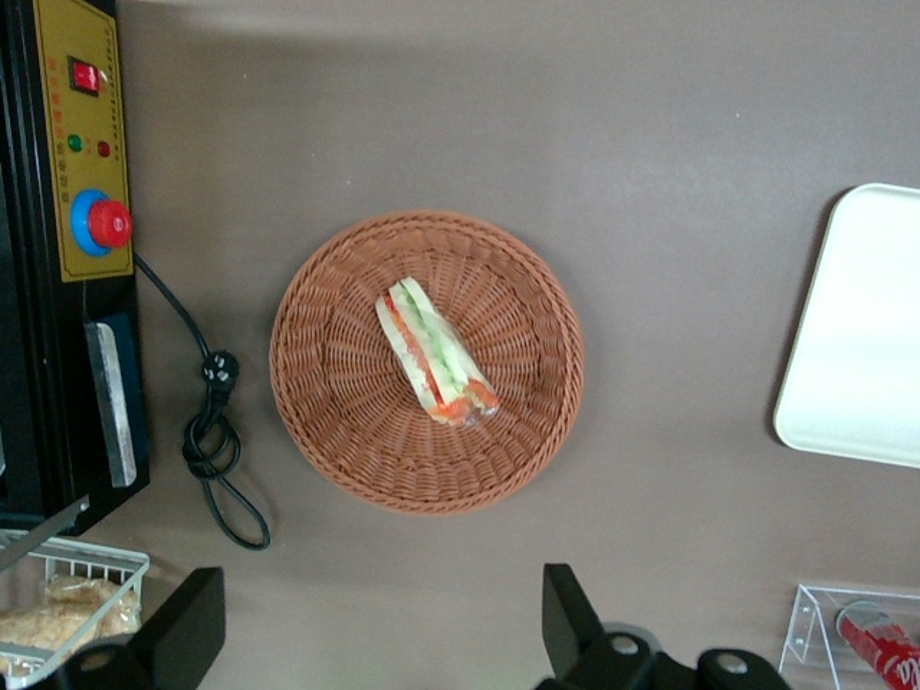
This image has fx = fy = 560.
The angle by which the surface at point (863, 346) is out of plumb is 90°.
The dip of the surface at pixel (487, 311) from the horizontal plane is 2°.
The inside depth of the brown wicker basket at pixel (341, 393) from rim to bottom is 1.7 inches.
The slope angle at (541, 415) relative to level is 54°.
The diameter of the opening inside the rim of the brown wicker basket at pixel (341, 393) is 10.8 inches.
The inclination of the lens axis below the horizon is 80°.
